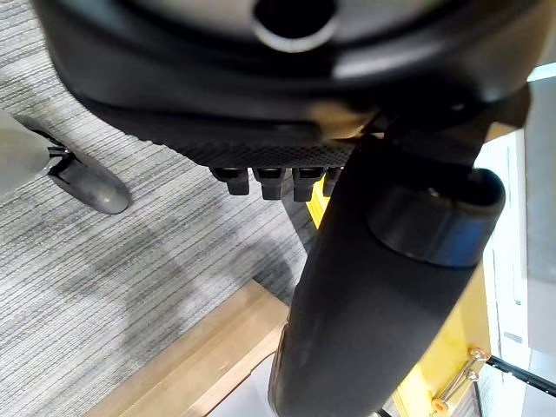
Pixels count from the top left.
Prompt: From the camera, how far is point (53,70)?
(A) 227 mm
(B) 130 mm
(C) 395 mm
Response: C

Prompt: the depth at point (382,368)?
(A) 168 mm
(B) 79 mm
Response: B

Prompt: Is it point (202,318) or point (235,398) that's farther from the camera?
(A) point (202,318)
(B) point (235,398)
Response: A

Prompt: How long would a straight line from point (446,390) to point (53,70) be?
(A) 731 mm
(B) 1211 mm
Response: B

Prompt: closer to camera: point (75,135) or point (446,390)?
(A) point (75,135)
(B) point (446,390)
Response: A

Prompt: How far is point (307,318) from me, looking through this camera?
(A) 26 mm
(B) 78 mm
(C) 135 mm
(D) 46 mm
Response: B

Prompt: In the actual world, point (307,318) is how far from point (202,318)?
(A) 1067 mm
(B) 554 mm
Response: B

